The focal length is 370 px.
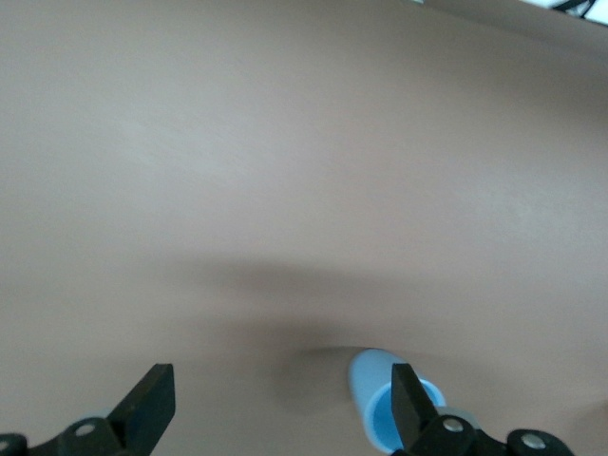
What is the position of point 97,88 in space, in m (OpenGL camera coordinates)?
(-0.205, 0.140, -0.357)

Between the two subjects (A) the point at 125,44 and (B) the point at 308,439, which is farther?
(B) the point at 308,439

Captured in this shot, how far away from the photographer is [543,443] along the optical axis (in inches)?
3.64

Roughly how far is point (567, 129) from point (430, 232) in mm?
213

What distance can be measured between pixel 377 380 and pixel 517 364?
9.59 inches

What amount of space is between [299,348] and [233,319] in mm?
84

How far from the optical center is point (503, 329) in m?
0.46

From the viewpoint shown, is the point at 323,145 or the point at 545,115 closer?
the point at 323,145

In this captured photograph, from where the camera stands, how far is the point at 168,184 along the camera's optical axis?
0.38 m

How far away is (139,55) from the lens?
359 millimetres

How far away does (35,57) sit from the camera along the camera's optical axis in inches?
13.59

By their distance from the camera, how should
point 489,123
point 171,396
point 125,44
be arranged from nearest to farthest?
point 171,396 < point 125,44 < point 489,123

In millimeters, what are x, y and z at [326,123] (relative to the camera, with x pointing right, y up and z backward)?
(21, 118, -397)

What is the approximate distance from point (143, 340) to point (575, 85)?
1.896 feet

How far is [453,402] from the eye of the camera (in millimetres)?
467

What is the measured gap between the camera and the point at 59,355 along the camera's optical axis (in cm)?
38.0

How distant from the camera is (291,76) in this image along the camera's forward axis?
0.39m

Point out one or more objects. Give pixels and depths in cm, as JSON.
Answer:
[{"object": "cup", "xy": [380, 395], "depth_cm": 33.1}]
